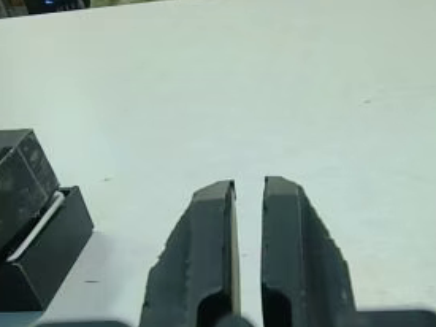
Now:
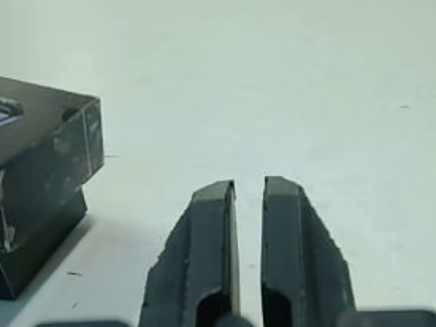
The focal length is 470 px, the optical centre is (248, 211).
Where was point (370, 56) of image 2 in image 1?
[334, 57]
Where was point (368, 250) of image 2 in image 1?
[345, 227]
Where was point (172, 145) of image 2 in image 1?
[161, 160]
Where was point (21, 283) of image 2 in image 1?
[49, 295]
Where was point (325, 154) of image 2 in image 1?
[301, 151]
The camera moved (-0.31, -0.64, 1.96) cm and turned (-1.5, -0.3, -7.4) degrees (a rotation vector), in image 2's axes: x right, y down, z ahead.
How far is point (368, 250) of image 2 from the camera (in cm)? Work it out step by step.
In image 1: (345, 227)
Lens distortion: small
With the camera's turn undone = (345, 227) rotated by (1.5, 0.3, 7.4) degrees = (345, 227)
Parallax in x = 345 - 368 = -23 px
Pixels from centre = 345 - 248 = 97 px
Depth = (focal length · move right - pixels from centre · move ahead) / parallax = (470 · (-0.31) - 97 · 1.96) / (-23) = (-145.7 - 190.12) / (-23) = -335.82 / (-23) = 14.6 cm
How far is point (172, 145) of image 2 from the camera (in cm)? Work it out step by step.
In image 1: (161, 160)
Lens distortion: small
With the camera's turn undone = (161, 160) rotated by (1.5, 0.3, 7.4) degrees = (171, 137)
Parallax in y = 137 - 145 = -8 px, too small to triangulate
Estimated depth ≈ 21.6 cm
